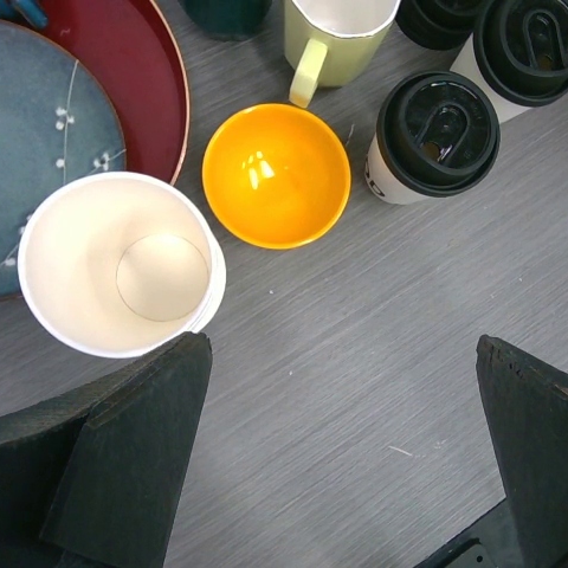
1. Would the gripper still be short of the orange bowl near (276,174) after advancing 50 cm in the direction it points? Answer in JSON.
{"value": false}
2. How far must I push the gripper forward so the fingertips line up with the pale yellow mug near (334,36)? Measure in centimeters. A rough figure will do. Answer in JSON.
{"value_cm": 25}
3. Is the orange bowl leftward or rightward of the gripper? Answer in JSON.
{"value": "left"}
